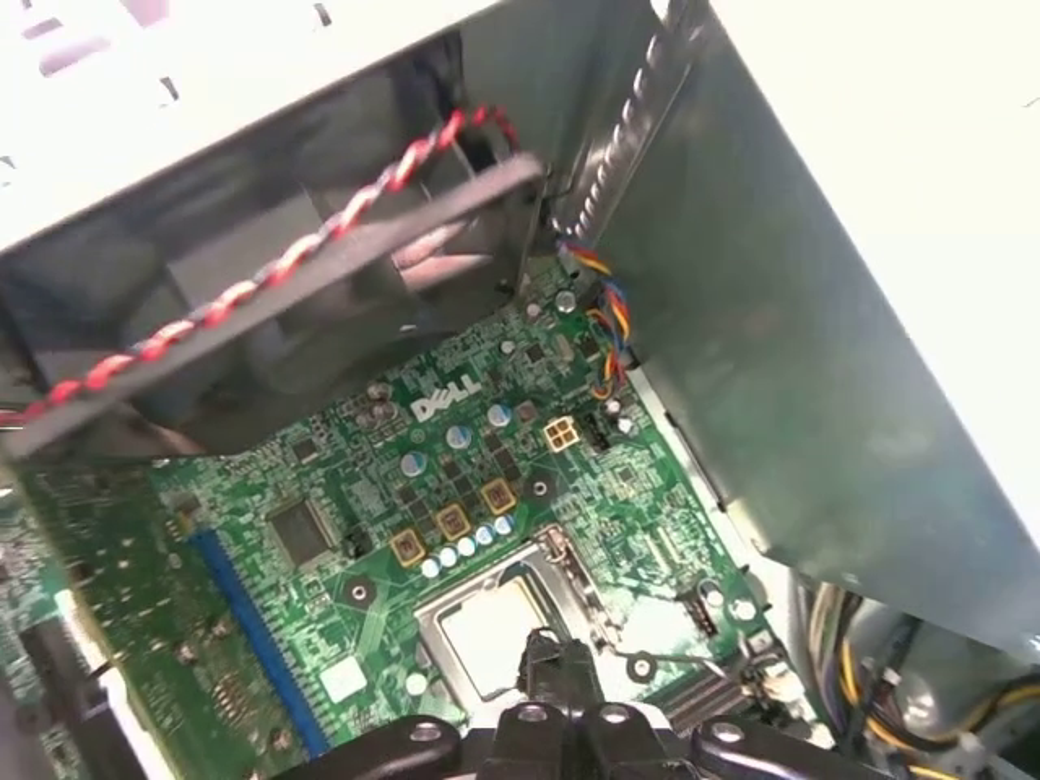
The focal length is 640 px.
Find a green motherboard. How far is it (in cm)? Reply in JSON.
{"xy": [366, 564], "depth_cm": 23.4}
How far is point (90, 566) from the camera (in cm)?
16.6
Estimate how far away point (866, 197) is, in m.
0.10
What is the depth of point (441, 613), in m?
0.23
